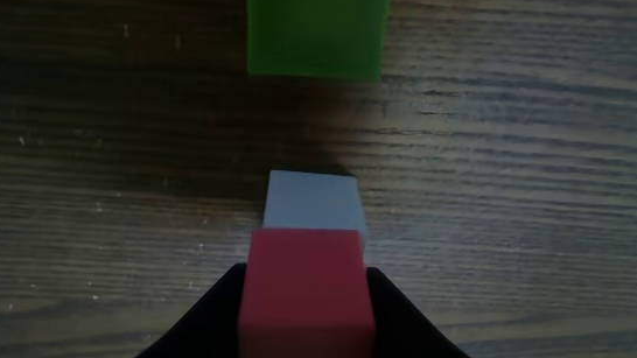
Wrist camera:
The horizontal and vertical correction to target the green cube at (321, 1) is 0.3 cm to the right and 6.9 cm up.
With respect to the gripper tips, the lateral displacement of the pale grey cube at (312, 201) is 0.2 cm to the right.
In the camera picture, the vertical way to aim at the pale grey cube at (312, 201) is up.
Measured from the camera, the green cube at (321, 1) is 6.7 cm away.
